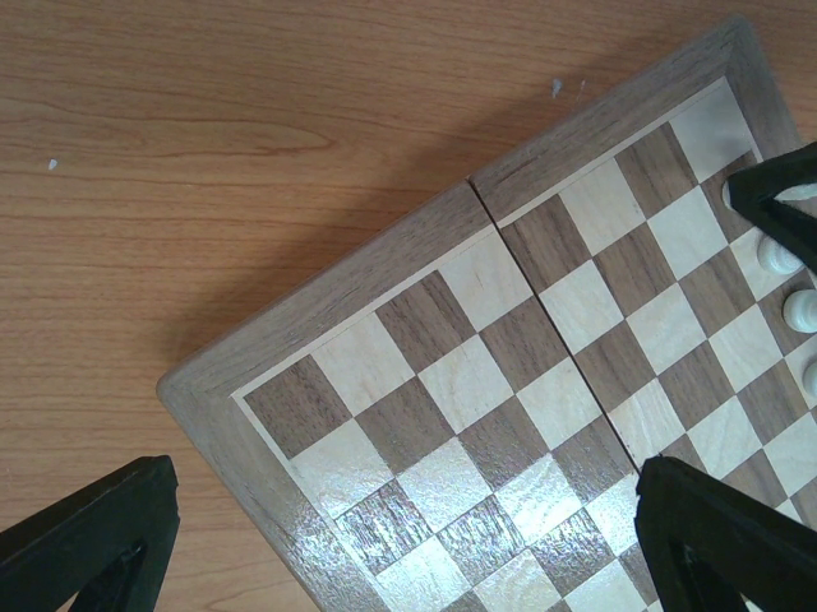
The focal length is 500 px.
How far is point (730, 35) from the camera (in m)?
0.210
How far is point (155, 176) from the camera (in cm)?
19.9
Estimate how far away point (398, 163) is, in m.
0.216
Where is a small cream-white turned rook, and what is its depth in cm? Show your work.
Pixel: (775, 260)
Endpoints: (758, 247), (793, 272)
Size in the image = √((793 - 758)² + (272 - 247)²) = 43 px
True size ≈ 1.9 cm
Distance from the camera = focal length × true size / size in the image = 500 × 1.9 / 43 = 22.1 cm
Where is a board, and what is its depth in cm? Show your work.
Pixel: (432, 426)
Endpoints: (289, 563), (770, 274)
Size in the image = √((770 - 289)² + (563 - 274)²) = 561 px
True size ≈ 24.2 cm
Distance from the camera = focal length × true size / size in the image = 500 × 24.2 / 561 = 21.6 cm
